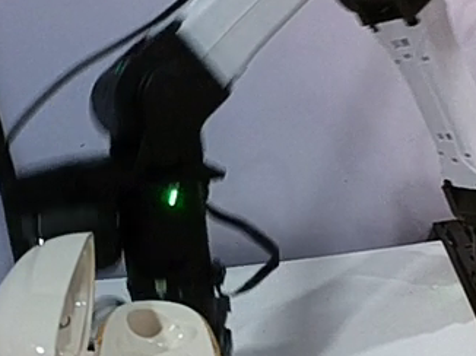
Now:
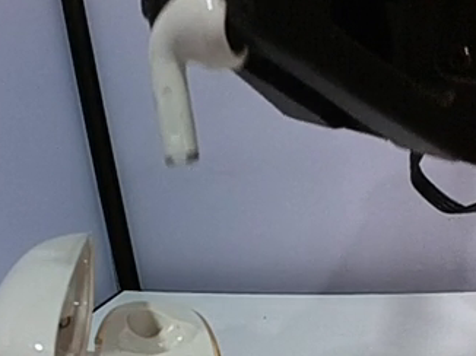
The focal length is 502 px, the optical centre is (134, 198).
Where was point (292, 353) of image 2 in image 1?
hidden
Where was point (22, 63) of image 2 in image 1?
out of view
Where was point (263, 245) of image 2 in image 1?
hidden
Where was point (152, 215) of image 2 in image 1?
hidden
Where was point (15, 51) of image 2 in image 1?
out of view
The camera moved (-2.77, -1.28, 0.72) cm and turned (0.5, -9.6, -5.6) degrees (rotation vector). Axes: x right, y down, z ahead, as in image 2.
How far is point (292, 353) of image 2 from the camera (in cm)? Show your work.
In image 1: hidden, so can't triangulate
Estimated depth ≈ 57.3 cm
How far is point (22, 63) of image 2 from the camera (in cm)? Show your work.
In image 1: out of view, so can't triangulate
Estimated depth ≈ 78.5 cm
